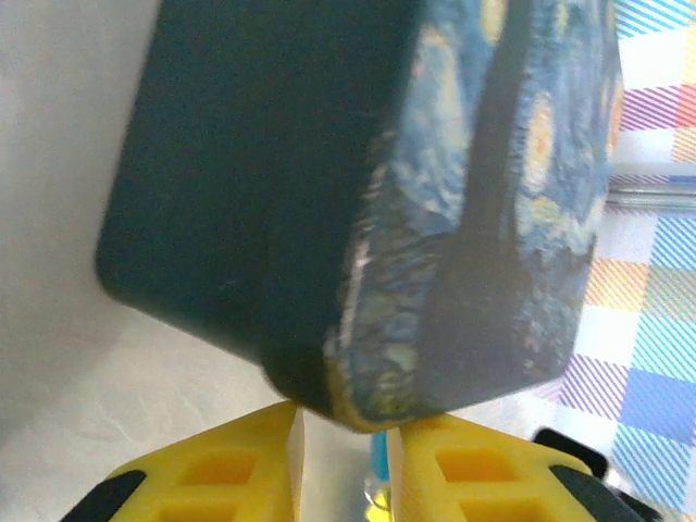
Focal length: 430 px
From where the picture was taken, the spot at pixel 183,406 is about 4.8 inches away.
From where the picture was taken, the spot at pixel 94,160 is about 3.7 inches away.
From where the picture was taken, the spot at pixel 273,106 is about 2.6 inches away.
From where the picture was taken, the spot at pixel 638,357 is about 26.2 inches away.
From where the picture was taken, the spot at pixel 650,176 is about 27.6 inches away.
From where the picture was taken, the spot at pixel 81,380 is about 3.9 inches away.
